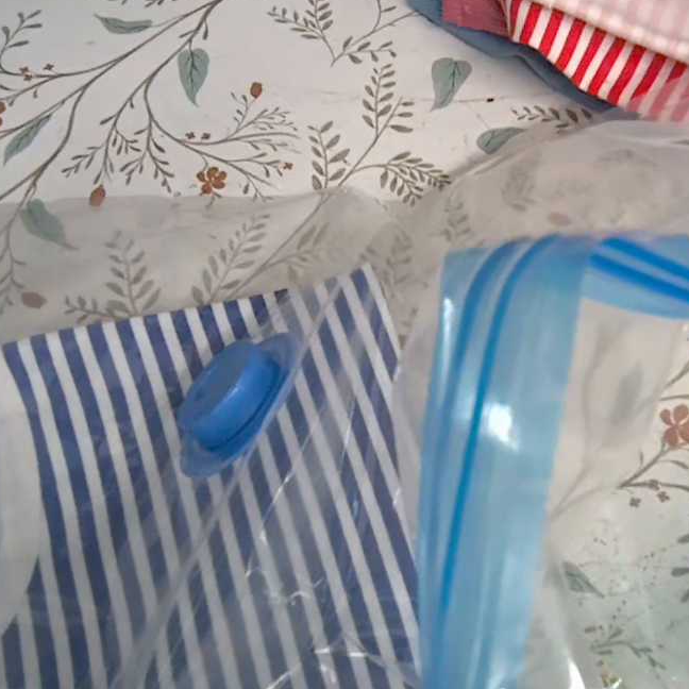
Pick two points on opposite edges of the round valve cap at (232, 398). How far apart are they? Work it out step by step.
Actual span ≈ 2.9 cm
Endpoints: (198, 376), (266, 421)
Span in pixels = sqrt((266 - 198)^2 + (421 - 376)^2) = 82 px
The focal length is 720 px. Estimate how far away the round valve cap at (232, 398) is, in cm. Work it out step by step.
Distance from the camera = focal length * actual span / span in pixels = 720 * 2.9 / 82 = 25.5 cm
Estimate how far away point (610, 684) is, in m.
0.235
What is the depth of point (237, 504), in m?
0.246
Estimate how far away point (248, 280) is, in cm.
28.9
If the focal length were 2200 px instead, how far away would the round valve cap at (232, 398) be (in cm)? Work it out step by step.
Distance from the camera = focal length * actual span / span in pixels = 2200 * 2.9 / 82 = 77.8 cm
